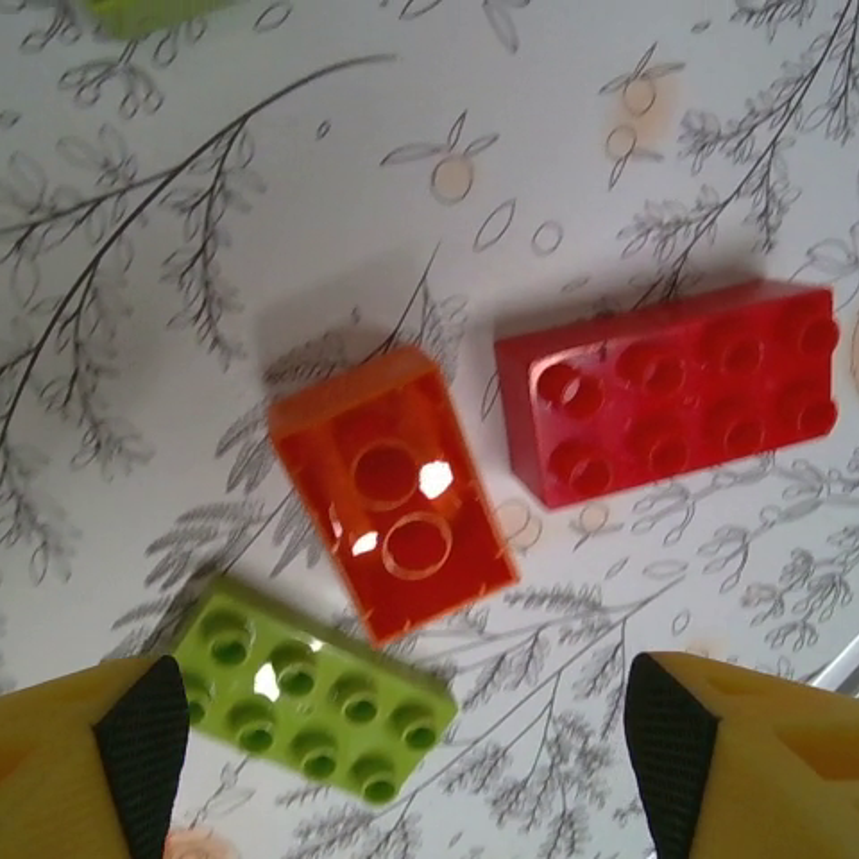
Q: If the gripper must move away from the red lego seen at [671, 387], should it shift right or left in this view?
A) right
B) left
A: B
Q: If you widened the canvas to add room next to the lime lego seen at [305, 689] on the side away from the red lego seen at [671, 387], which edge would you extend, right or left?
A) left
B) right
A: A
